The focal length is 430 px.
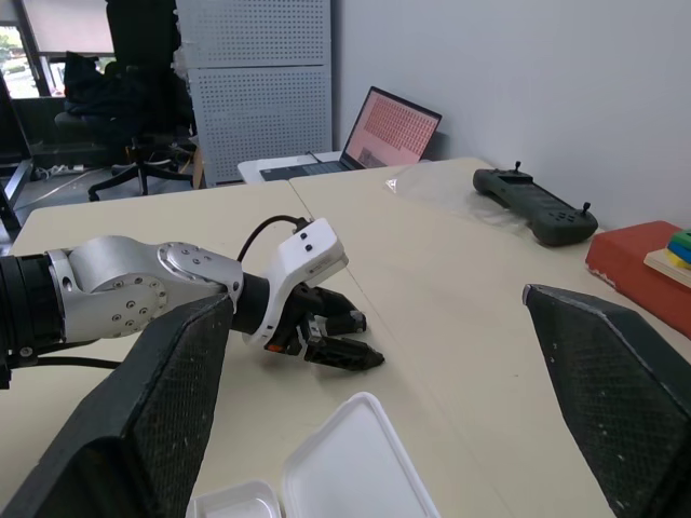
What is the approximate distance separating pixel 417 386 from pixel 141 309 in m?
0.221

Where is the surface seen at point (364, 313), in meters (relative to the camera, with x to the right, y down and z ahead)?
(0.021, 0.051, 0.430)

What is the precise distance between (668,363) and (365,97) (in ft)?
4.169

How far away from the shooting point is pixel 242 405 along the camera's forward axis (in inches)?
12.91

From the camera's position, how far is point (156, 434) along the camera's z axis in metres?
0.062

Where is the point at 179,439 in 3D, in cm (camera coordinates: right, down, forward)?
(-2.7, 2.9, 7.0)

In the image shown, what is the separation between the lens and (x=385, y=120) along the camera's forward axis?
1.102 m

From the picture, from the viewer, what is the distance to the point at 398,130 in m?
1.041

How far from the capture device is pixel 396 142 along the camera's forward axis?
1.035m

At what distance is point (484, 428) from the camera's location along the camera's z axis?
322 mm

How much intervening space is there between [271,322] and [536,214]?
0.427 m

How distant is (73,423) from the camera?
0.190ft

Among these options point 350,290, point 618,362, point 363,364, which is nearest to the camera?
point 618,362

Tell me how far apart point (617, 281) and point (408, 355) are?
11.03 inches

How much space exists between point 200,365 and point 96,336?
214mm

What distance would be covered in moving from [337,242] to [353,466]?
148 mm

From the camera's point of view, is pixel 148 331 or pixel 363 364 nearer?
pixel 148 331

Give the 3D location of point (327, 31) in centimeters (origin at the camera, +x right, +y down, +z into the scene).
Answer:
(-5.8, -80.6, 145.6)

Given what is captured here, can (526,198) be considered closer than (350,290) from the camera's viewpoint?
No

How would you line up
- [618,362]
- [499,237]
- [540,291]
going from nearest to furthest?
[618,362] < [540,291] < [499,237]

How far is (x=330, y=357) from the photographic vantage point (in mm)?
336

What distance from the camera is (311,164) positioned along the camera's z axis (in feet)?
4.263

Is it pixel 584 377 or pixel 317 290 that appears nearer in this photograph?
pixel 584 377
